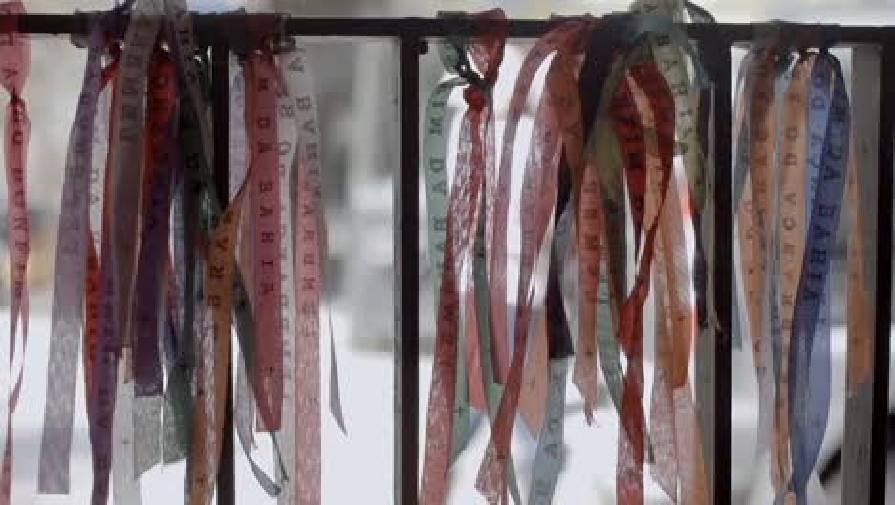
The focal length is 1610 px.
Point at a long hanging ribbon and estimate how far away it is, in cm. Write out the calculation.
Location: (69, 278)
Edge pixels: (50, 492), (92, 18)
Size in the image = √((92 - 50)² + (492 - 18)²) = 476 px
True size ≈ 22.0 cm
Distance = focal length × true size / size in the image = 1610 × 22.0 / 476 = 74.4 cm
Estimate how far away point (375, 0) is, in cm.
86.8
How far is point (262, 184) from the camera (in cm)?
75.0
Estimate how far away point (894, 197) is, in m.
0.816
